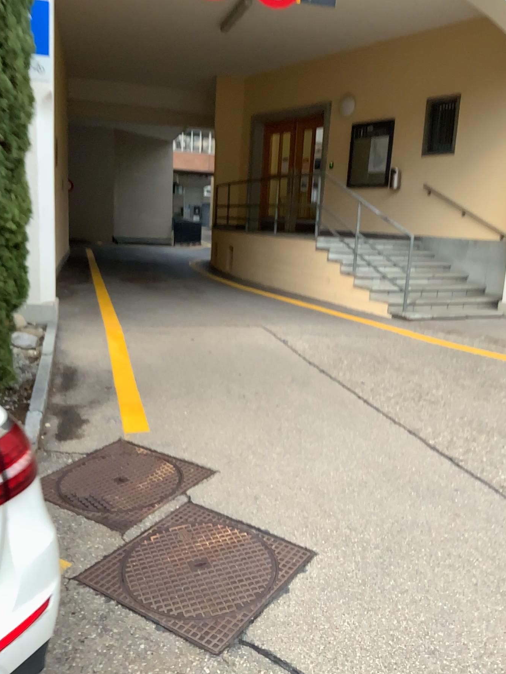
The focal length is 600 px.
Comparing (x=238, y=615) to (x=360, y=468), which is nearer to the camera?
(x=238, y=615)

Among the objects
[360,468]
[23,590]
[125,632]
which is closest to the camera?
[23,590]

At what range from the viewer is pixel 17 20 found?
2865mm

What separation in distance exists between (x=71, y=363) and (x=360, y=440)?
2.31 m

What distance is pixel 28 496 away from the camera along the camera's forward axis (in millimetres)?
1424

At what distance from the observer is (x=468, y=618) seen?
2.19m

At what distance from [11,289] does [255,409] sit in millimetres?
1740

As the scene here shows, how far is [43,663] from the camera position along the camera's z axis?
1870 mm

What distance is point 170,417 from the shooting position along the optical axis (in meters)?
3.92

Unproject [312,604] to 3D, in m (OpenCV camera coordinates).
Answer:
(0.22, 0.98, 2.24)

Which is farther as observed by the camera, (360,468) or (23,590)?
(360,468)

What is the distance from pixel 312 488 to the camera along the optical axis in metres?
3.10

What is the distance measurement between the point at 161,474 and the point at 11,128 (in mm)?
1911

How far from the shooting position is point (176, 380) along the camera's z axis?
15.0 ft

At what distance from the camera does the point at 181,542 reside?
8.47ft

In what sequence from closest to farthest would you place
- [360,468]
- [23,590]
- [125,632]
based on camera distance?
1. [23,590]
2. [125,632]
3. [360,468]

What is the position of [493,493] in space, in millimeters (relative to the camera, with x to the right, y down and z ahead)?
(1247, 813, 3141)

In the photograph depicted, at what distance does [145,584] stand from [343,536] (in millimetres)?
892

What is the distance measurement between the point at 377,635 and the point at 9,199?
265cm

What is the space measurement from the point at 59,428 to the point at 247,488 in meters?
1.29

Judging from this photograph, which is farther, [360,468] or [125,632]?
[360,468]

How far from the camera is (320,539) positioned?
2650 millimetres

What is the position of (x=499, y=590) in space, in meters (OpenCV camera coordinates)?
(0.96, 0.98, 2.36)
